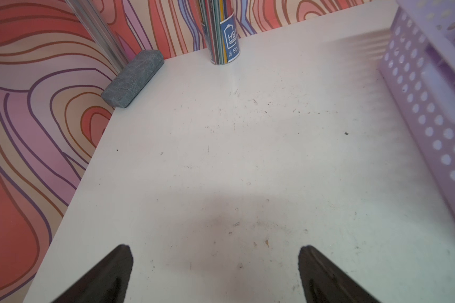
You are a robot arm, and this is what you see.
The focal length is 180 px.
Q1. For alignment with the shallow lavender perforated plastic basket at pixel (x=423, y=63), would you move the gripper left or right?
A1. Right.

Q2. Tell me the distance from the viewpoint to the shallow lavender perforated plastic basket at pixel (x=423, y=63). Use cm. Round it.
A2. Roughly 17 cm.

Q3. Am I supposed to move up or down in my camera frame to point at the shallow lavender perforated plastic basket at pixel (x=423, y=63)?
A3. Up.

